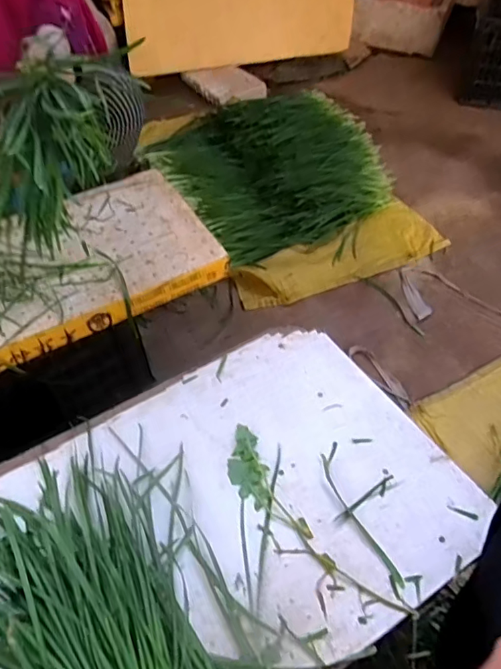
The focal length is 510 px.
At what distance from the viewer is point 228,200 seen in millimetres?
1286

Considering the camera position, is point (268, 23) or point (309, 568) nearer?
point (309, 568)

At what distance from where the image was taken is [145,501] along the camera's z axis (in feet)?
1.93

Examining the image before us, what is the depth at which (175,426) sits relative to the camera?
65.6cm

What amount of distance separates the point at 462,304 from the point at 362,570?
0.73 metres

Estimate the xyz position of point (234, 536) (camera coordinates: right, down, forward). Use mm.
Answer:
(-18, 222, 560)

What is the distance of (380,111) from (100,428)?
1.50m

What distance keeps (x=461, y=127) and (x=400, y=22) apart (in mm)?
481

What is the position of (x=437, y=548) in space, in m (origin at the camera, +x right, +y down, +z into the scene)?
(0.199, 0.227, 0.542)

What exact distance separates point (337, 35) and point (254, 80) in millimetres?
386

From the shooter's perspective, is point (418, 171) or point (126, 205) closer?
point (126, 205)

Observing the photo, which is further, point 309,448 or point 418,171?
point 418,171

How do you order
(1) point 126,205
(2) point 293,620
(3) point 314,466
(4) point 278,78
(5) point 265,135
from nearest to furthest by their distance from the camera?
(2) point 293,620, (3) point 314,466, (1) point 126,205, (5) point 265,135, (4) point 278,78

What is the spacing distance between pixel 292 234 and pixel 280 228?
0.03m

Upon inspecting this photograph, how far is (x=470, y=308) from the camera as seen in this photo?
1094 millimetres

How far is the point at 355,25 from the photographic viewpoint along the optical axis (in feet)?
5.96

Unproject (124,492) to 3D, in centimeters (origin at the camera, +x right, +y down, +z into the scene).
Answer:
(-14.7, 18.4, 59.5)

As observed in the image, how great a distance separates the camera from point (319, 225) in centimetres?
126.1

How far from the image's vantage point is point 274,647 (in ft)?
1.60

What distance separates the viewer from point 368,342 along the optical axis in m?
1.06

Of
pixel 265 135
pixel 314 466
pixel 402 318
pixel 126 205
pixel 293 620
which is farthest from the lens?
pixel 265 135

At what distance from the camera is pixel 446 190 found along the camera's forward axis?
1.33 meters

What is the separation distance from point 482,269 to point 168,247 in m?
0.72
